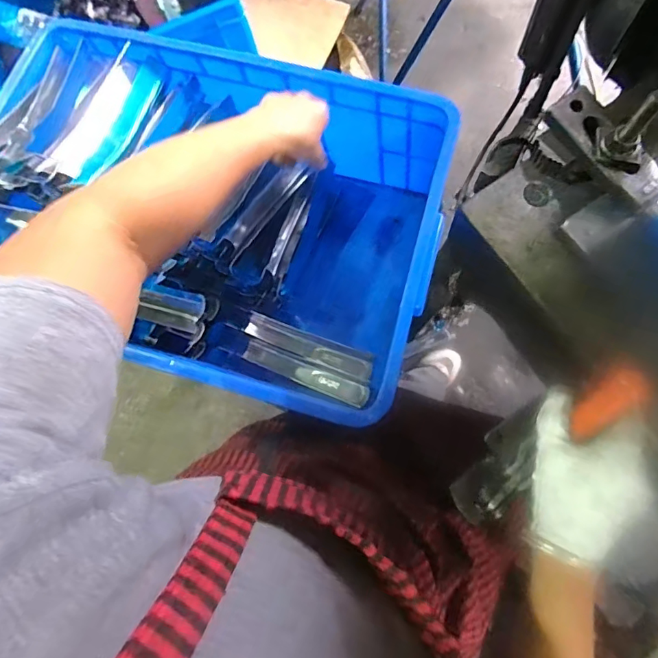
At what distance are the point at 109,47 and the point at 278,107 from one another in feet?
0.90

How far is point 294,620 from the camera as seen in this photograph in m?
0.22

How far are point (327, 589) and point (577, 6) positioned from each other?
0.64 metres

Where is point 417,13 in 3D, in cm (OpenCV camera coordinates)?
(30.0, -107.4, 146.0)

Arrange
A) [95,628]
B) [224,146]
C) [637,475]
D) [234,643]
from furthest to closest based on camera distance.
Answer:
1. [224,146]
2. [637,475]
3. [234,643]
4. [95,628]

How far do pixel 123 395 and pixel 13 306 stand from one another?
3.627 ft

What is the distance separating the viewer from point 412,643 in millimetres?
268

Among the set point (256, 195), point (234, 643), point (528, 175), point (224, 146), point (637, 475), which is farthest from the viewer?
point (256, 195)

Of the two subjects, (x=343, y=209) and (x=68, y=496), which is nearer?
(x=68, y=496)

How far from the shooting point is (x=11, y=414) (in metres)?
0.19

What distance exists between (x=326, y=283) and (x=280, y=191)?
5.55 inches

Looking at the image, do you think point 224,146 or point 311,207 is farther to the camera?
point 311,207

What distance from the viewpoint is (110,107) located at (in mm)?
567

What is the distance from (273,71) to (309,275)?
26.1cm

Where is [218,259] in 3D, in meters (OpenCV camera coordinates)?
(-0.131, -0.087, 0.575)

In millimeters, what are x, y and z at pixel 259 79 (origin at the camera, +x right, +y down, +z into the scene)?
(-80, -294, 530)

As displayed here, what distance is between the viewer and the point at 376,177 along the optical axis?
2.189ft

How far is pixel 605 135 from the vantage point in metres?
0.43

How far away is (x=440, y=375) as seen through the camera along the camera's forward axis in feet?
3.92

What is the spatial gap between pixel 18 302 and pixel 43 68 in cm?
49.6

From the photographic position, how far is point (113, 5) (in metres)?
0.75

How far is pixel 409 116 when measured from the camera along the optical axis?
50.2cm

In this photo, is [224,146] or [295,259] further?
[295,259]
